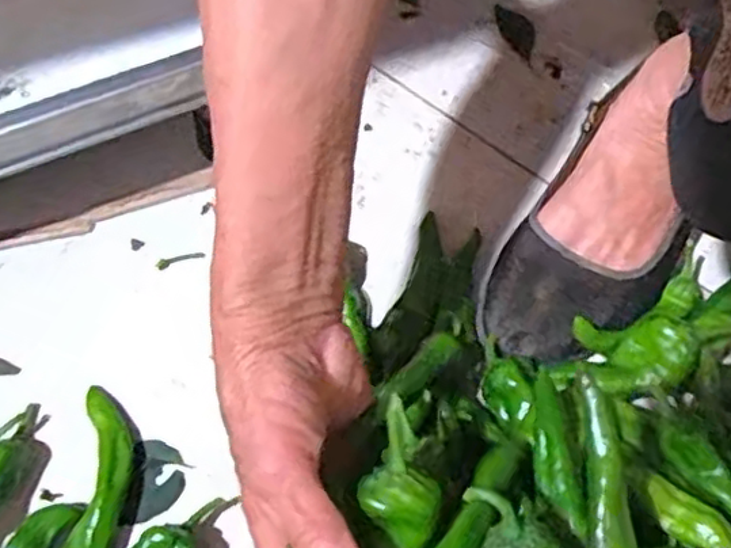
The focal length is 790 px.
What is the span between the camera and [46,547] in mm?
408

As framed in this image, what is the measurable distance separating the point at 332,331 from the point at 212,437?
0.15 metres

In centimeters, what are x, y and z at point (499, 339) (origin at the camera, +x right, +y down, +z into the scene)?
(7.7, 3.8, 44.5)

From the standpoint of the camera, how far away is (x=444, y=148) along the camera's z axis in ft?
1.75

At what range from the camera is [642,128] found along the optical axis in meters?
0.44

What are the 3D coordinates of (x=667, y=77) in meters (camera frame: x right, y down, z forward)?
(0.166, -0.107, 0.431)

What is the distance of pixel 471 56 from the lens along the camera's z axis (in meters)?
0.57

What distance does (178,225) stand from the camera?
1.663 ft

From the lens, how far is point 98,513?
1.368ft

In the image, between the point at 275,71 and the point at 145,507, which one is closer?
the point at 275,71

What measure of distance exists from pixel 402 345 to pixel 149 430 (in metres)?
0.15

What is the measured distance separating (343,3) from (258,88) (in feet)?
0.15

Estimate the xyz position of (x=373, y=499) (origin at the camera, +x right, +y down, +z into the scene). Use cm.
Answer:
(0.4, 8.8, 30.4)

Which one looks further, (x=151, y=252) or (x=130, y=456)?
(x=151, y=252)

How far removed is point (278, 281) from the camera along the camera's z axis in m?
0.31

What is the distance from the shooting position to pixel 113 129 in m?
0.46

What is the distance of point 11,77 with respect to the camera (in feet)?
1.45

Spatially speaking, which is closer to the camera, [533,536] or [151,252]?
[533,536]

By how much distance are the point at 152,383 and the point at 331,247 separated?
189 millimetres

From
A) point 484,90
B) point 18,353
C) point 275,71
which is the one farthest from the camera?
point 484,90

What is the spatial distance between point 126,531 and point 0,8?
0.985 ft

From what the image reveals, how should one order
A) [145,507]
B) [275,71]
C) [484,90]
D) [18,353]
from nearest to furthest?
[275,71] → [145,507] → [18,353] → [484,90]

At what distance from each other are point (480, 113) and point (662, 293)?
0.572 ft
